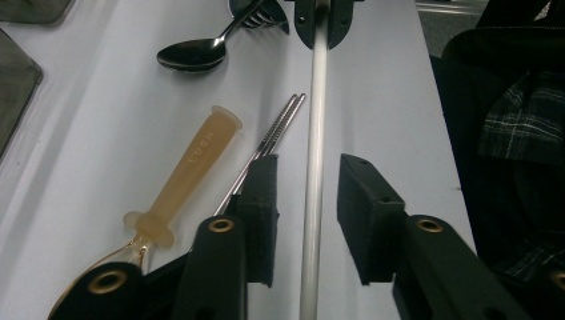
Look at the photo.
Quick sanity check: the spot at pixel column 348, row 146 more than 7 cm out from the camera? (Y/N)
Y
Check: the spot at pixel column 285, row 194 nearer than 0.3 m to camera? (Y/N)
Y
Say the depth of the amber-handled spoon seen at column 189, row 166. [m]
Roughly 0.152 m
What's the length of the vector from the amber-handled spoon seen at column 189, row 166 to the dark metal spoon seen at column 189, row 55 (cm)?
Roughly 7.9 cm
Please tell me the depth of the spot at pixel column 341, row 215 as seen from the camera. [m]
Roughly 0.102 m
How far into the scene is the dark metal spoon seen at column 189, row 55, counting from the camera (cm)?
Roughly 18.6 cm
